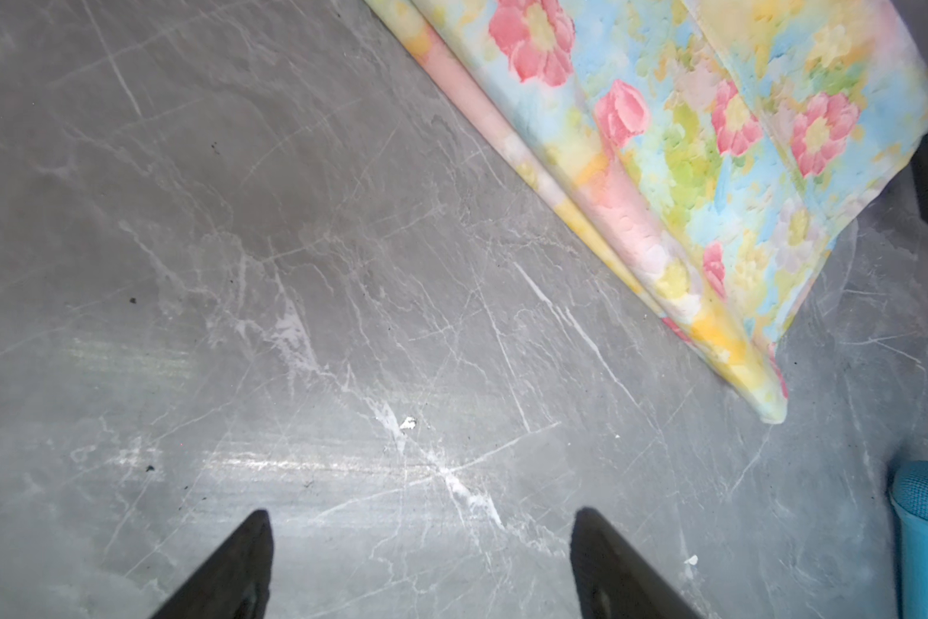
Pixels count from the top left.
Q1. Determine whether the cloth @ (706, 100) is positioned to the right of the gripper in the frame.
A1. Yep

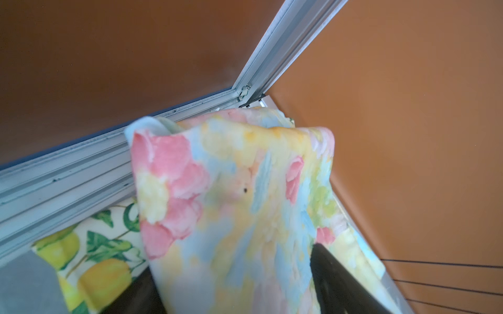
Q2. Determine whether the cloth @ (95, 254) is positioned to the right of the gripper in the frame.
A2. Nope

